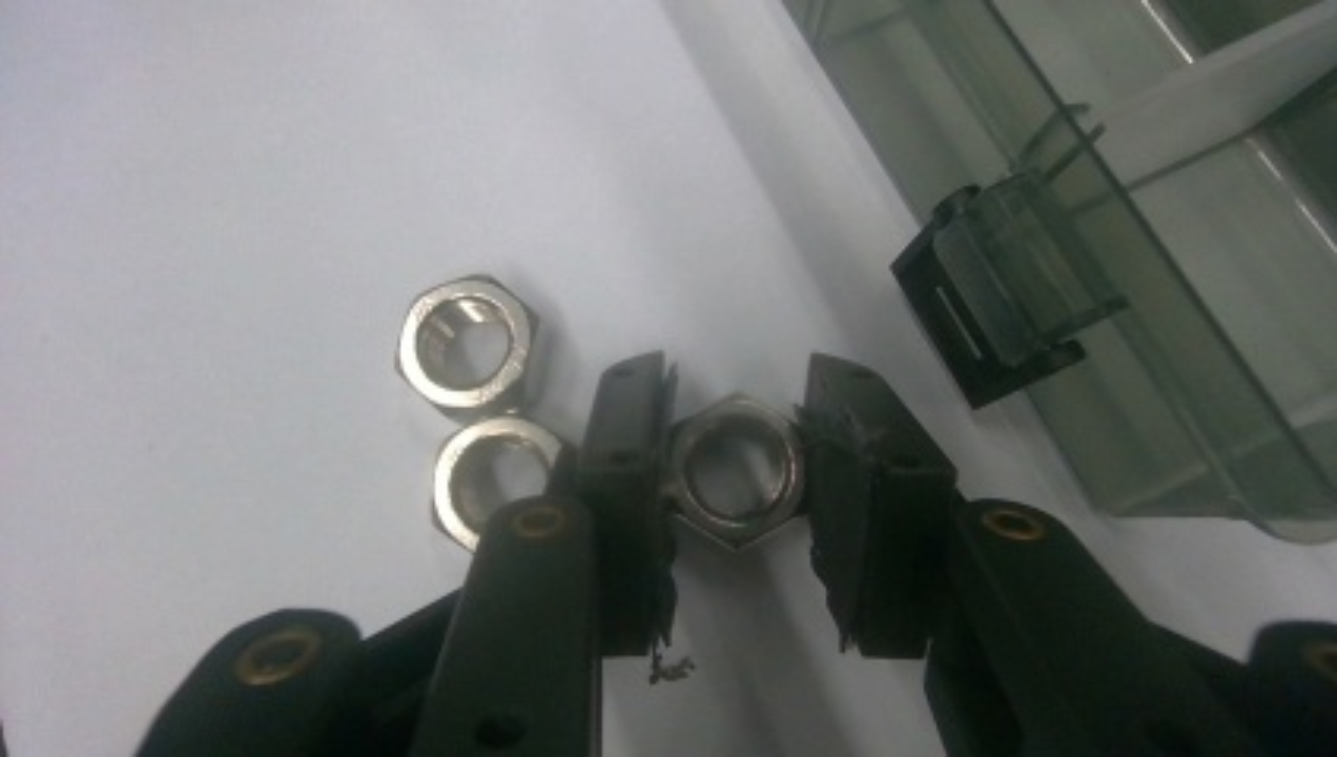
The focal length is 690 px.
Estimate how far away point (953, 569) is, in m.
0.067
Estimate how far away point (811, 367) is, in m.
0.090
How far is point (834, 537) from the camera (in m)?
0.081
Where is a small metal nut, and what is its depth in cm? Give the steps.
Position in the image: (739, 421)
Edges: (676, 502), (797, 441)
Span in pixels = sqrt((797 - 676)^2 + (502 - 441)^2) = 136 px
True span: about 1.8 cm
Depth = focal length * true span / span in pixels = 690 * 1.8 / 136 = 9.1 cm
